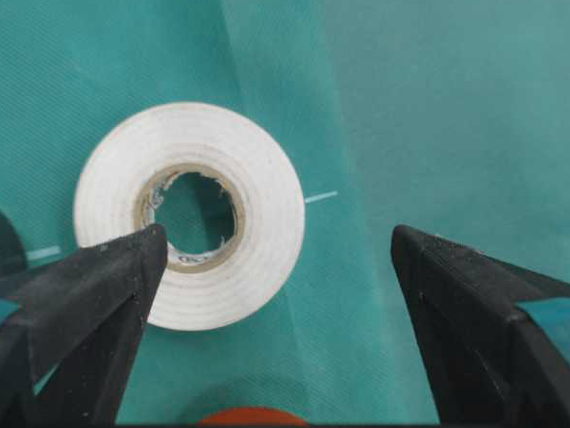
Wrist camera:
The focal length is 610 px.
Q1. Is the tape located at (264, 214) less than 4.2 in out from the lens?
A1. no

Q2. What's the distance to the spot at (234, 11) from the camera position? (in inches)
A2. approx. 8.5 in

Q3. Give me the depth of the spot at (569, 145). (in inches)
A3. approx. 9.0 in

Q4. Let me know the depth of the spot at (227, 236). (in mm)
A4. approx. 221 mm

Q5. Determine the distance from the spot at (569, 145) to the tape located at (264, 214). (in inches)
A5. approx. 4.7 in

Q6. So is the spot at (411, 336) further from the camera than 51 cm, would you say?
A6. no

